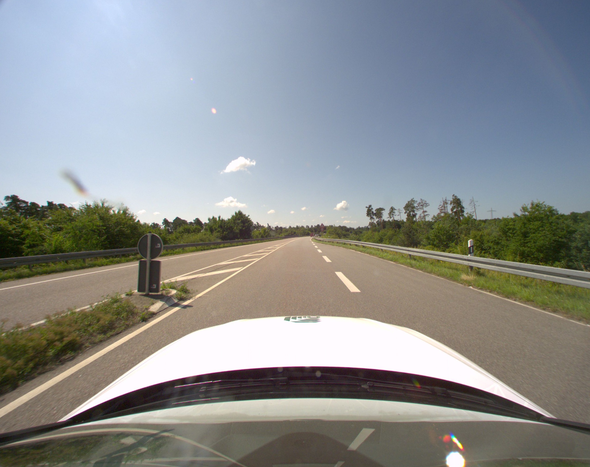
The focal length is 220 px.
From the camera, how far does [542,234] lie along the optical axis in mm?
22755

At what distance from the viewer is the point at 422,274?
8.05 meters

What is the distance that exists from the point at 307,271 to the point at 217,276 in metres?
3.41

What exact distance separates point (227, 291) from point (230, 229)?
35.0m

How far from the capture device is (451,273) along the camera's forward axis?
7423mm

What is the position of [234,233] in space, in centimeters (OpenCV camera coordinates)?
(-1191, 26, 4038)

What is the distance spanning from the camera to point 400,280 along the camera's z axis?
23.3 ft

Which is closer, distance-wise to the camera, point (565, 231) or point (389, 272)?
point (389, 272)

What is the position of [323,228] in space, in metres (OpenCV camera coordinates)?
(4.23, -0.68, 38.35)

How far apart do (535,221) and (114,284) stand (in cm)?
3577

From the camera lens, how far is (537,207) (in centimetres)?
2401

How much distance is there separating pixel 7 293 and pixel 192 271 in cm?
467

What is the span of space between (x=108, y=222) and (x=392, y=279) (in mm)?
18362

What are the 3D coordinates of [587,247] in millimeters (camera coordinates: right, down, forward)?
(26184, 1349, 20019)

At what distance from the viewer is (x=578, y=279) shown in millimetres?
4274

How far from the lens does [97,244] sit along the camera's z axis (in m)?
13.9

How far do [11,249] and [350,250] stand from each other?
873 inches

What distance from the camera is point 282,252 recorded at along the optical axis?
17581 millimetres

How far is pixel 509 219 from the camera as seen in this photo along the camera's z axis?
27.3 metres

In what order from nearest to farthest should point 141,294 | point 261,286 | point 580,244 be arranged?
point 141,294, point 261,286, point 580,244

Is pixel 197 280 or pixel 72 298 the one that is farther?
pixel 197 280

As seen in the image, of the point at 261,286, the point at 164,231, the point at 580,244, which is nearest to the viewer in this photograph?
the point at 261,286

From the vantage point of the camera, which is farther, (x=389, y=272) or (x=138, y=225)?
(x=138, y=225)
